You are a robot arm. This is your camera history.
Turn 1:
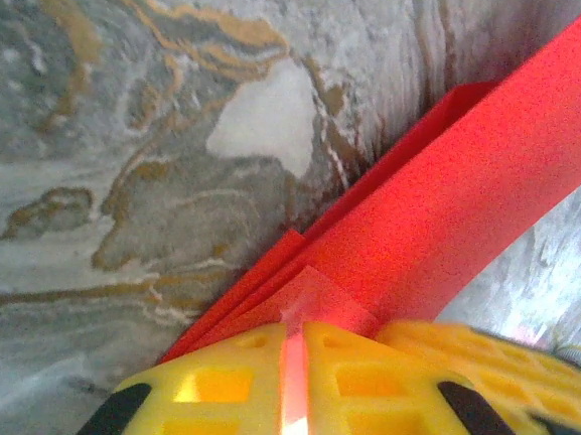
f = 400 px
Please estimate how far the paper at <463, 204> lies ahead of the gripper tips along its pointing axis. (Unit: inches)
0.4
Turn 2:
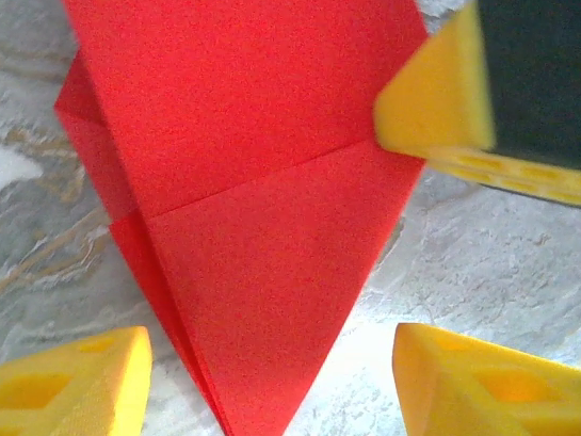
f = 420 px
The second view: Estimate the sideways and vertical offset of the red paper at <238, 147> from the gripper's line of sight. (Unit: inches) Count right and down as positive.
-0.4, -1.2
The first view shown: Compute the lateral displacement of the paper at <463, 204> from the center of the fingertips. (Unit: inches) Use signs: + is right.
+1.5
